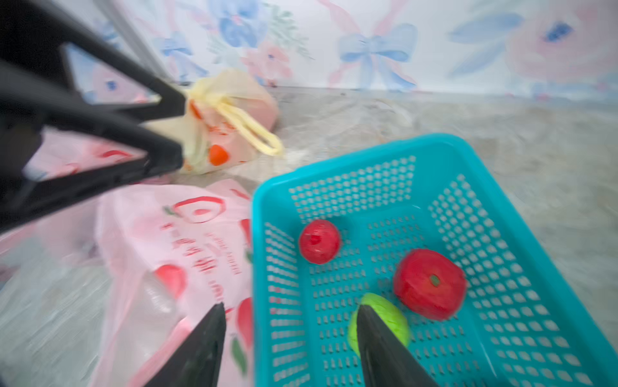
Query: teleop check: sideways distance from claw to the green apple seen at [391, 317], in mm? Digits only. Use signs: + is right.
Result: +102
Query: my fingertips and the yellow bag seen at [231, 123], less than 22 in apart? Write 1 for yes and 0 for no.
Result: 1
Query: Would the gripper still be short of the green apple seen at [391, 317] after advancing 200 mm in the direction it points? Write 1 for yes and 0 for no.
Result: 0
